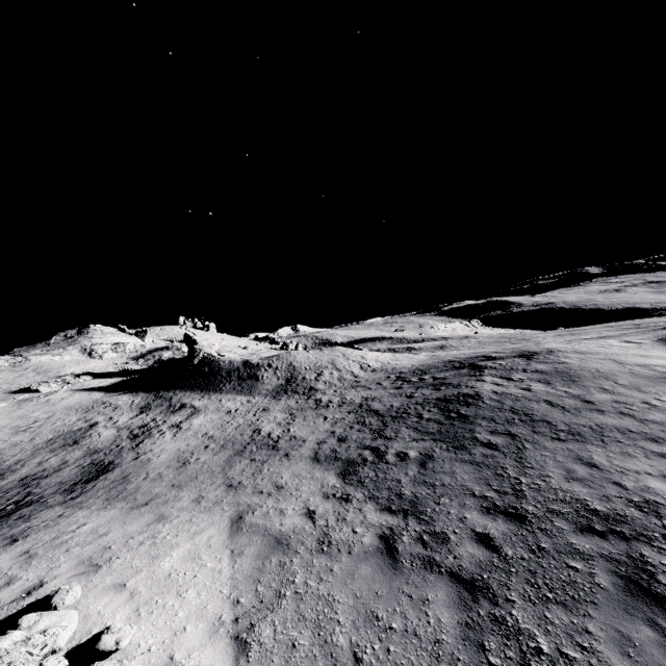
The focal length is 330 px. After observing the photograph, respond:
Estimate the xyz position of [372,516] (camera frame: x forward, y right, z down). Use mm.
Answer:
(8109, 950, 4473)

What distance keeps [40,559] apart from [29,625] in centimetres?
372

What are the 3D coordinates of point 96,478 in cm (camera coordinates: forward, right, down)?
(1442, -1025, 629)

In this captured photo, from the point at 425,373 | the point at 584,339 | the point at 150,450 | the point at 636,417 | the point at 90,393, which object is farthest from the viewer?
the point at 584,339

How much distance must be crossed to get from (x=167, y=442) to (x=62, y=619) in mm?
13695

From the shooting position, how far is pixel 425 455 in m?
10.6

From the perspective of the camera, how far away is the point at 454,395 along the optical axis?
15.7 m

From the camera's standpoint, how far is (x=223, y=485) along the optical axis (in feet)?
36.9

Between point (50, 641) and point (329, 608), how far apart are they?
4.19 meters

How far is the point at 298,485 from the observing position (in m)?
10.3

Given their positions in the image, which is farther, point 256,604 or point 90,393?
point 90,393

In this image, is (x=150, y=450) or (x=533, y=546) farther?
(x=150, y=450)

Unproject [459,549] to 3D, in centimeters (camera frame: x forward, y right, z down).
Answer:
(656, 249, 428)

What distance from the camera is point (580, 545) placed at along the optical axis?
6.13 meters

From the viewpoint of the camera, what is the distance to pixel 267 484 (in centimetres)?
1066

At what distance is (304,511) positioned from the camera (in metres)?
8.76

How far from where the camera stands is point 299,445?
13961 mm

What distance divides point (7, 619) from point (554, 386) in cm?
1802

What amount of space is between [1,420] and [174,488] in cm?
2372

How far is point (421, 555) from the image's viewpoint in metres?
6.59

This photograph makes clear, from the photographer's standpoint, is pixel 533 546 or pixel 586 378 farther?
pixel 586 378

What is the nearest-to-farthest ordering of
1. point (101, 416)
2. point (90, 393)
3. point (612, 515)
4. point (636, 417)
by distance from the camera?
1. point (612, 515)
2. point (636, 417)
3. point (101, 416)
4. point (90, 393)

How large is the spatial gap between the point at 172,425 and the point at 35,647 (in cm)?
1820
